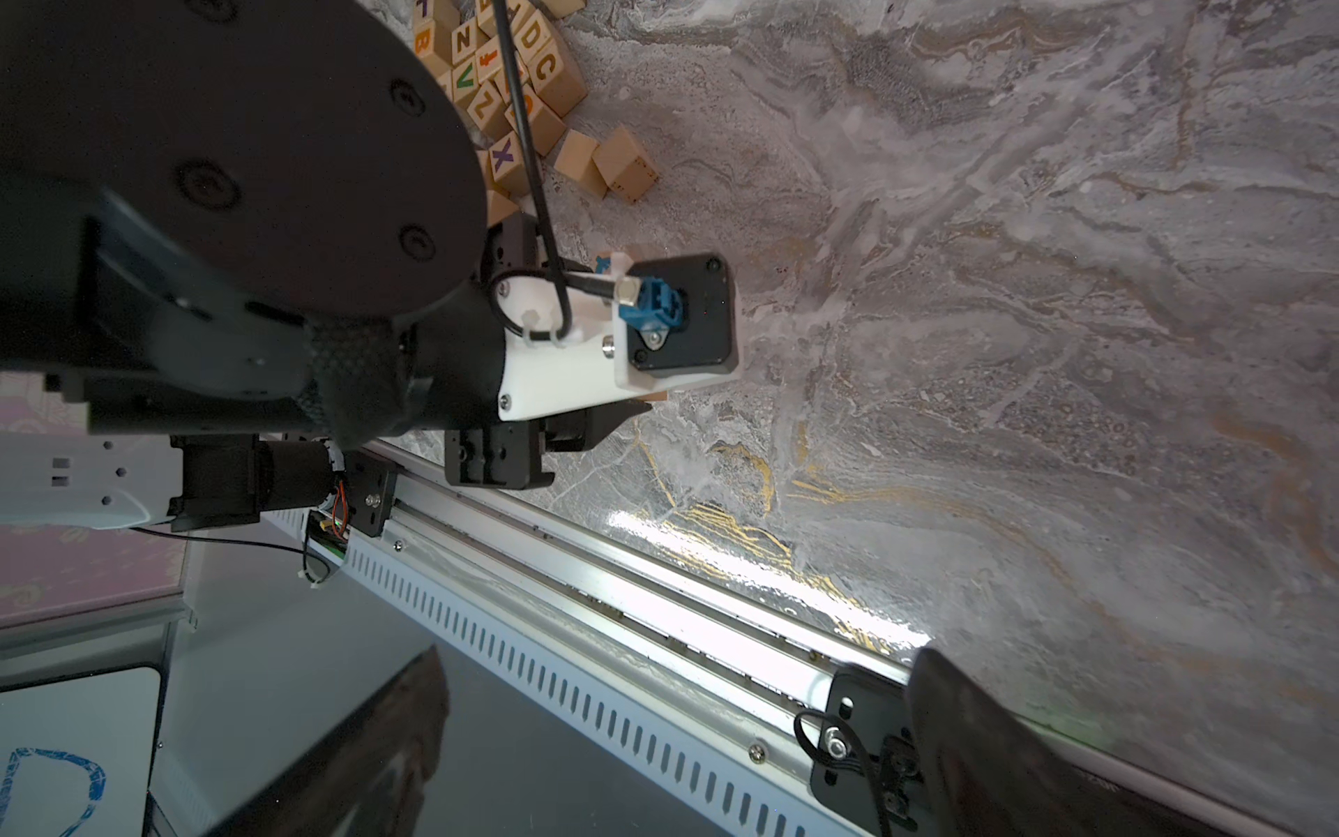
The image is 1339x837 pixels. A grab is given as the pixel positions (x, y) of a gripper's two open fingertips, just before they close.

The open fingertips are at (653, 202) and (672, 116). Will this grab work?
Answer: No

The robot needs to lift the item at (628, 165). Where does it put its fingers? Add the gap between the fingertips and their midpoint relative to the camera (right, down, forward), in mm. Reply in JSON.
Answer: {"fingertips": [[607, 216], [630, 126]], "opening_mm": 63, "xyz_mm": [-37, -165, 349]}

